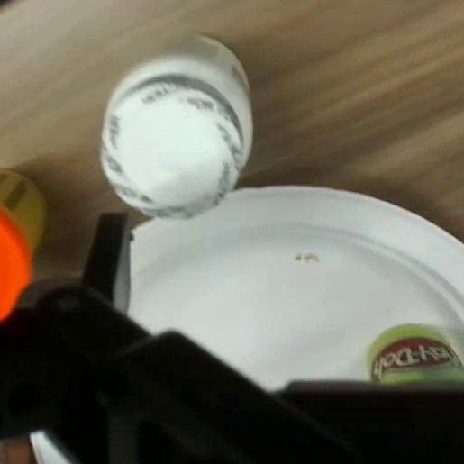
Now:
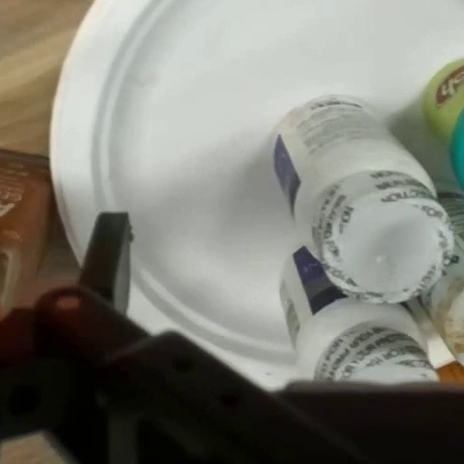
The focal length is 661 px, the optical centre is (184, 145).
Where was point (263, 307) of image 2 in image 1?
out of view
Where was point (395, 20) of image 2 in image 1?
[331, 296]
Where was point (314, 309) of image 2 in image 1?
out of view
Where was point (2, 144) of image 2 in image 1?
out of view
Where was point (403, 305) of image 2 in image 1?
out of view
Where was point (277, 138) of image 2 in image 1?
hidden
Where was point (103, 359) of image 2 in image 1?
on the gripper
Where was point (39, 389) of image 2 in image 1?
on the gripper
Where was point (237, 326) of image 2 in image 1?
out of view
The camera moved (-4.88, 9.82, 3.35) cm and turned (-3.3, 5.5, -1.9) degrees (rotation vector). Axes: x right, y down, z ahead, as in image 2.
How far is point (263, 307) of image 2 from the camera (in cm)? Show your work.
Same point in image 1: out of view, so can't triangulate
Estimated depth ≈ 29.7 cm
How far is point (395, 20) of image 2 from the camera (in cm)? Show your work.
Same point in image 1: (331, 296)
Lens distortion: small
Without the rotation = (331, 296) rotated by (3.3, -5.5, 1.9) degrees = (260, 258)
Disparity in y = 258 − 20 = 238 px
Pixels from centre = 258 − 145 = 113 px
Depth = (focal length × move down − pixels from centre × move ahead) ÷ disparity = (661 × 9.82 − 113 × 3.35) ÷ 238 = (6491.02 − 378.55) ÷ 238 = 6112.47 ÷ 238 = 25.7 cm
